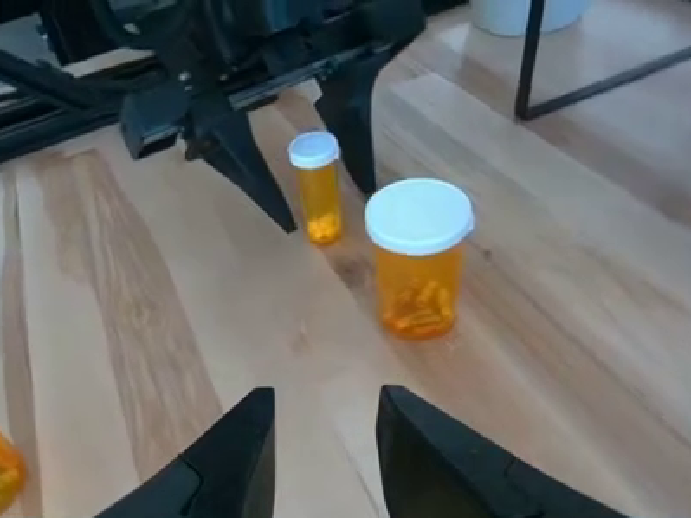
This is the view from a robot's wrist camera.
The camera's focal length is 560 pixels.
**Question:** open gripper how much for the white cap at (419, 208)?
**Answer:** roughly 4.5 centimetres

**Question:** Which is the closer of the two, the small orange medicine bottle at (312, 149) or the white cap at (419, 208)?
**Answer:** the white cap

